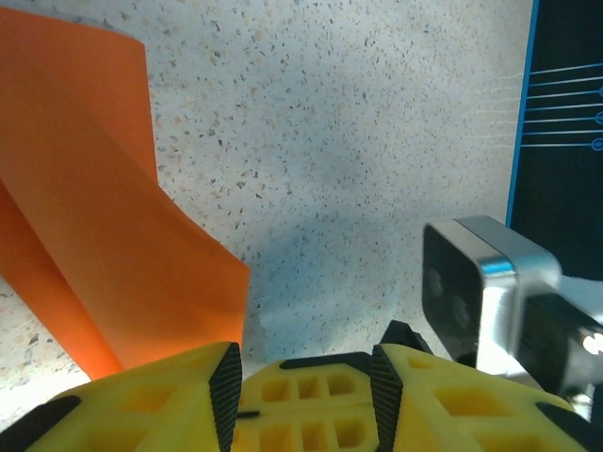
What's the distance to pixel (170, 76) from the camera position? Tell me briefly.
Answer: About 135 millimetres from the camera.
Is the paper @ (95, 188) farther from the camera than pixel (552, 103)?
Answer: No
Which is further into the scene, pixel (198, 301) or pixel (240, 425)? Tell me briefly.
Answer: The more distant is pixel (198, 301).
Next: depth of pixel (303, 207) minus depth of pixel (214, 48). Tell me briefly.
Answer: Close to 52 millimetres.
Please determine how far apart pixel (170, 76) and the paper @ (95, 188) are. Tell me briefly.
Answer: It's about 50 millimetres.
